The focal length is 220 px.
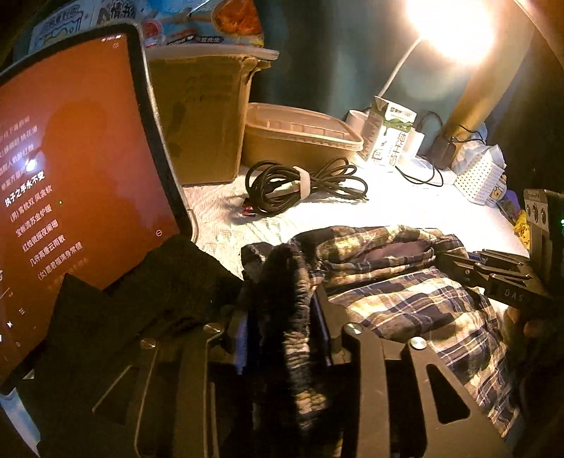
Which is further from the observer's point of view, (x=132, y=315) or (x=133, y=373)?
(x=132, y=315)

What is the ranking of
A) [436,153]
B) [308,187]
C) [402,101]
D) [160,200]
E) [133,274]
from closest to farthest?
[133,274], [160,200], [308,187], [402,101], [436,153]

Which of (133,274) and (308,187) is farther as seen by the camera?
(308,187)

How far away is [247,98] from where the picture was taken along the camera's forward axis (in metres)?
0.162

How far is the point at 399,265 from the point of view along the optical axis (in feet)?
0.467

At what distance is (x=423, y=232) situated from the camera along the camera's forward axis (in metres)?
0.165

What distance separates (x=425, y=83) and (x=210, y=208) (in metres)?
0.388

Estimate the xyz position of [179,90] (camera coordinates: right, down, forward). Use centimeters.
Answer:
(-8.1, -11.4, 13.1)

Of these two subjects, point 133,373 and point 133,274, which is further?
point 133,274

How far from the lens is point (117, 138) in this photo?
3.48 inches

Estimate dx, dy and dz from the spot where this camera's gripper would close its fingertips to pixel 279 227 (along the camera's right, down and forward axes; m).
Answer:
(-0.001, -0.039, 0.057)

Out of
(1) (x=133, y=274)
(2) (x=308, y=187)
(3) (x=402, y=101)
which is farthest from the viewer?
(3) (x=402, y=101)

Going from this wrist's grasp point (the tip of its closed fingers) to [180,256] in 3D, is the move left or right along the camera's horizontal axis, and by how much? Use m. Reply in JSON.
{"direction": "left", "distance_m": 0.055}

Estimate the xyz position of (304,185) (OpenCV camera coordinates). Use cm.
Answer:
(2.3, -4.6, 20.6)

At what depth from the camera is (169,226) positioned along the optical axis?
12.8cm

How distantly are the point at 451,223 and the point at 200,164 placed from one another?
13.81 inches

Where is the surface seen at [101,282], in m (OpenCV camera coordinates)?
(-0.104, 0.029, 0.090)

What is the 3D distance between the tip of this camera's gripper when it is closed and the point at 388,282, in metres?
0.075

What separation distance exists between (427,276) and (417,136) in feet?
1.018

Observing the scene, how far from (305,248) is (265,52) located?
19.7 centimetres

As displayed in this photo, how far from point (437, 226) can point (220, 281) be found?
0.918 feet

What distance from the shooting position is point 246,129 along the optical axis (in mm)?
209

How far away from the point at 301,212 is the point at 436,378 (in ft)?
0.582

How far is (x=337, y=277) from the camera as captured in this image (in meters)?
0.121

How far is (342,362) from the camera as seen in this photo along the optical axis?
0.061 m

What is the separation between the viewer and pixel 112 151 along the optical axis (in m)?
0.088

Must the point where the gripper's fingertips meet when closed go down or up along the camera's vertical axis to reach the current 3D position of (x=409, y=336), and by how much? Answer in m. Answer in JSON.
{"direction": "down", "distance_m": 0.026}
